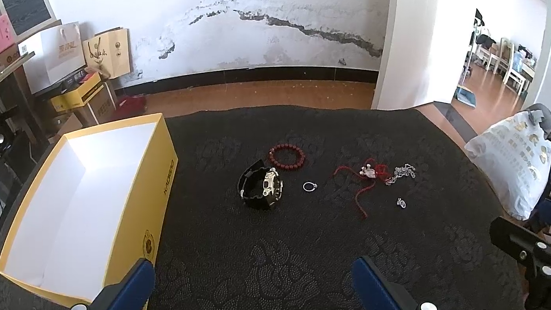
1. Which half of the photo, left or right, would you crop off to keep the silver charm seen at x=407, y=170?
left
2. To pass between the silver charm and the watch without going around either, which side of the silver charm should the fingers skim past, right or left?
left
